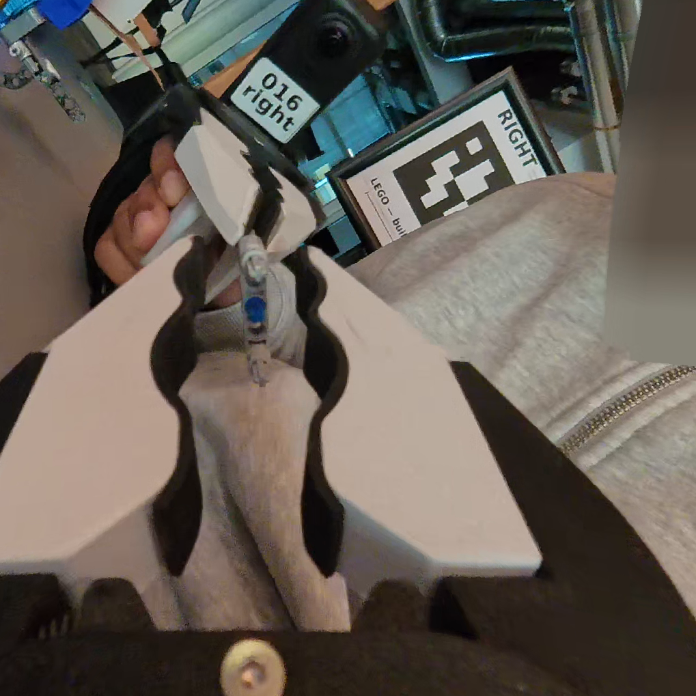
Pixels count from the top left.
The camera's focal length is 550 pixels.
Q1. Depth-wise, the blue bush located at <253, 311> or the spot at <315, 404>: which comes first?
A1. the blue bush located at <253, 311>

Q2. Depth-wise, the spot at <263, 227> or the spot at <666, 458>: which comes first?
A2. the spot at <263, 227>

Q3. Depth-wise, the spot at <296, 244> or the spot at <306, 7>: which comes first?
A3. the spot at <296, 244>

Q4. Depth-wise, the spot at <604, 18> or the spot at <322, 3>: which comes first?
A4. the spot at <322, 3>

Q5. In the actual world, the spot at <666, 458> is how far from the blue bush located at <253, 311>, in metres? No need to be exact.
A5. 0.16 meters

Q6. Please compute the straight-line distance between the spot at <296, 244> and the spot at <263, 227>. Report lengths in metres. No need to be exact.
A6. 0.02 meters

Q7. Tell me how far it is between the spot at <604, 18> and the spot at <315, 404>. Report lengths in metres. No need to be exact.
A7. 2.97 meters

